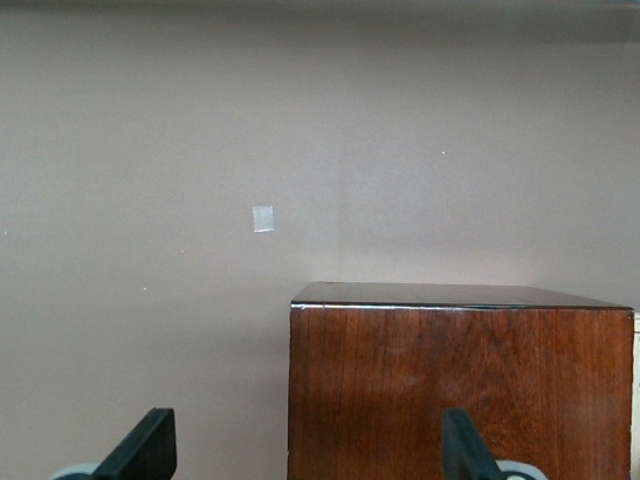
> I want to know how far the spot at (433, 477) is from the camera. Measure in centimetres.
32.5
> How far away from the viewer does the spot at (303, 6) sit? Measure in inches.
21.8
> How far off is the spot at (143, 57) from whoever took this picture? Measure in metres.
0.561
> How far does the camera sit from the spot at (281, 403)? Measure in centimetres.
54.1
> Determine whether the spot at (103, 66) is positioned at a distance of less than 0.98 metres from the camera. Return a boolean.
True
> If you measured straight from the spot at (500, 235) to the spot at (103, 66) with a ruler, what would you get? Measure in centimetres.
52.1
